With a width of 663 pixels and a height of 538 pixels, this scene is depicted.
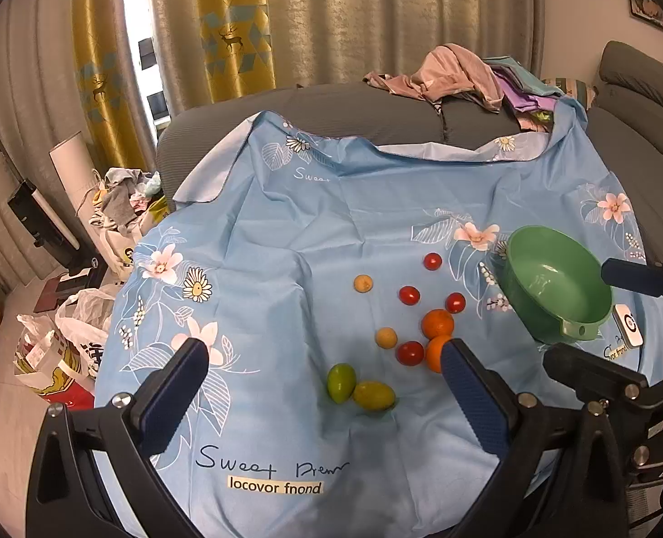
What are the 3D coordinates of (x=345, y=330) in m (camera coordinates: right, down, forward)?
(0.018, 0.081, 0.360)

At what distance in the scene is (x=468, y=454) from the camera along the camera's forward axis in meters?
0.218

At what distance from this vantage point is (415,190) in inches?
23.07

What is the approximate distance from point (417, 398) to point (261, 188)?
50.0cm

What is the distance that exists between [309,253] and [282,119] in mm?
341

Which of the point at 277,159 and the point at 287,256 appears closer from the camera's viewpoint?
the point at 287,256

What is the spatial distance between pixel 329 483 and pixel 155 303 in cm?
35.9

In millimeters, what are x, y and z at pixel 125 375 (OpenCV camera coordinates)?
(-297, 157, 300)

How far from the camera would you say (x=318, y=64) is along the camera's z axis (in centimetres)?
83.8

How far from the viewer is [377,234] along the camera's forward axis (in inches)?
17.59

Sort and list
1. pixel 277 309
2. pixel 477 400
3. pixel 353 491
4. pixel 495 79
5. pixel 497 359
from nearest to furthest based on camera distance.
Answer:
pixel 477 400
pixel 353 491
pixel 497 359
pixel 277 309
pixel 495 79

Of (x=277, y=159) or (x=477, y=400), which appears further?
(x=277, y=159)

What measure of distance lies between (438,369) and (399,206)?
13.88 inches

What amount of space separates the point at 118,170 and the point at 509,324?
35.70 inches

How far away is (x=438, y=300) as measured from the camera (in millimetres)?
384

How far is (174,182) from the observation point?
604mm

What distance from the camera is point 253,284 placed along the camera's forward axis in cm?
39.2

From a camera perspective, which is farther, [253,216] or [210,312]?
[253,216]

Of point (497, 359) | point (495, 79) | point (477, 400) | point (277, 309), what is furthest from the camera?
point (495, 79)

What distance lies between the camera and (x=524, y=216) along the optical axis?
0.513 meters

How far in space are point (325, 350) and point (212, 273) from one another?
0.709 ft

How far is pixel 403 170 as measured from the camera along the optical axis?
658mm

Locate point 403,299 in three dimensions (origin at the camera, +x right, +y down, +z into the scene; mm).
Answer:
(99, 43, 377)
